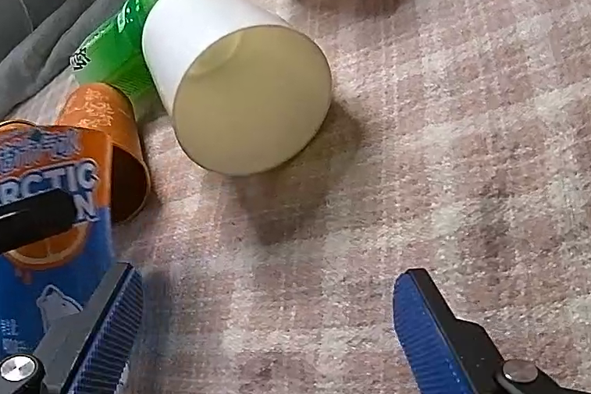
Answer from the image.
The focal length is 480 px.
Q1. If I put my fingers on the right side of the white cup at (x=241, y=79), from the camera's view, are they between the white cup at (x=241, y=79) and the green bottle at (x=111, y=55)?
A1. no

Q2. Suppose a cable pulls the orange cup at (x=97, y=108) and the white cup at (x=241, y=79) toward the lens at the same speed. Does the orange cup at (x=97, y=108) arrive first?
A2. no

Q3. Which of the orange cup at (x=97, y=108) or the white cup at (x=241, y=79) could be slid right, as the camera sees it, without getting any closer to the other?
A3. the white cup

